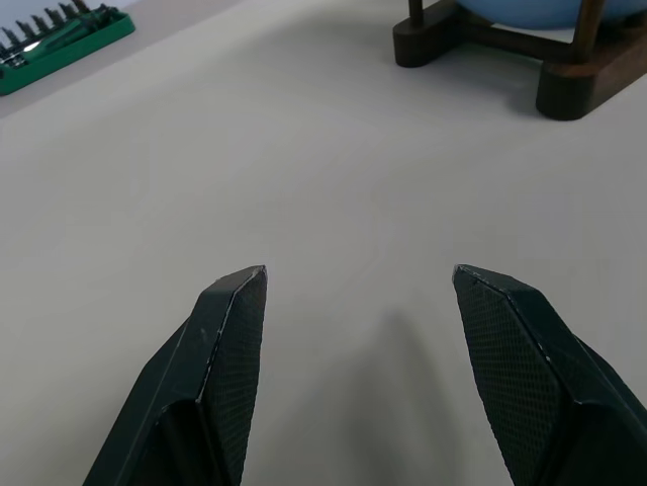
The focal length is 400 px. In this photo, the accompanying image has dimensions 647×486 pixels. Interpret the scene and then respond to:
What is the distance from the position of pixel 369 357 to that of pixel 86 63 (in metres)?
0.439

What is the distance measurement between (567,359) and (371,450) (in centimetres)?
5.6

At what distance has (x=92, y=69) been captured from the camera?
1.255 ft

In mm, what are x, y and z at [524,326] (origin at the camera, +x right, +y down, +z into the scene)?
(35, 14, 69)

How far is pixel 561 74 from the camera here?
16.8 centimetres

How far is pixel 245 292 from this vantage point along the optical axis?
0.281 feet

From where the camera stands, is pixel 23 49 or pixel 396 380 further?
pixel 23 49

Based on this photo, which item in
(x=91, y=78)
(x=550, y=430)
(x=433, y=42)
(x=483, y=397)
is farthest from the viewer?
(x=91, y=78)

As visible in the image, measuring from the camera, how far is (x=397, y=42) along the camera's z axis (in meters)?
0.231

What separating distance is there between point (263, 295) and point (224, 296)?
0.030 metres

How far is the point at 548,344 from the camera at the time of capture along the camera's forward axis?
0.065m

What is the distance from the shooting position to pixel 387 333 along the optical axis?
0.119 meters

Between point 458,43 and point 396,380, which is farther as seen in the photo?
point 458,43

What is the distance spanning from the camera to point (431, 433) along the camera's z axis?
98 millimetres

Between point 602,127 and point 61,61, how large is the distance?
0.475 metres

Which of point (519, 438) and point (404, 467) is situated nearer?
point (519, 438)

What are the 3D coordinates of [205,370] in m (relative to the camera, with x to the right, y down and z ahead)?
(-0.018, 0.020, 0.062)

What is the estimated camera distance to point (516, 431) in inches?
2.77

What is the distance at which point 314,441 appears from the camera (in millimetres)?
100

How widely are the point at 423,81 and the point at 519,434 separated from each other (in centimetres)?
19.3

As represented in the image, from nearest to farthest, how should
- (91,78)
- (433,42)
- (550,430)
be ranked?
(550,430), (433,42), (91,78)

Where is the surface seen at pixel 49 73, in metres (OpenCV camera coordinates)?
(-0.280, -0.174, 0.403)
